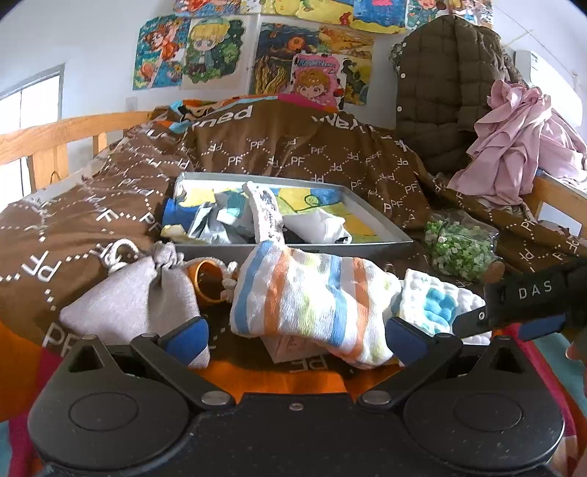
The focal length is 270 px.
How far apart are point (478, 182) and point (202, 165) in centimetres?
64.2

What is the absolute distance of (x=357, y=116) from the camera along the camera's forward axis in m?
1.090

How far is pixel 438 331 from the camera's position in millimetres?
215

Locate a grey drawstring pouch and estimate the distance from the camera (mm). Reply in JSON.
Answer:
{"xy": [136, 297], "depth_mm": 184}

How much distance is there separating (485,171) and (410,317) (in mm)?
532

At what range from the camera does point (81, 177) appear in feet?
1.304

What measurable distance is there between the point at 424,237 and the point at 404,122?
604 millimetres

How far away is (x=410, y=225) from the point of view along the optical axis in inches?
18.25

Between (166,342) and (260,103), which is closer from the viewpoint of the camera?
(166,342)

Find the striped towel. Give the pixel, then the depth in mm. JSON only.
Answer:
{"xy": [312, 301], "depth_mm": 186}

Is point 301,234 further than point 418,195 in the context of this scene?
No

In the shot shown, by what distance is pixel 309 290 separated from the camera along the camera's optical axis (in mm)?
195

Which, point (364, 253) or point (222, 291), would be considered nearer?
point (222, 291)

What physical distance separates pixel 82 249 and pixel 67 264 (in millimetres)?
24

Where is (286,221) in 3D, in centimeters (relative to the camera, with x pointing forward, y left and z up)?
(39.1, 1.5, 4.5)

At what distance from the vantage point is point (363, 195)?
57.8 centimetres

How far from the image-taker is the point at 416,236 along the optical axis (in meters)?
0.457

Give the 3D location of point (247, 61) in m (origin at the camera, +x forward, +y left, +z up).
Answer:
(0.927, 0.205, 0.796)

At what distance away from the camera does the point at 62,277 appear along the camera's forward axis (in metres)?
0.165
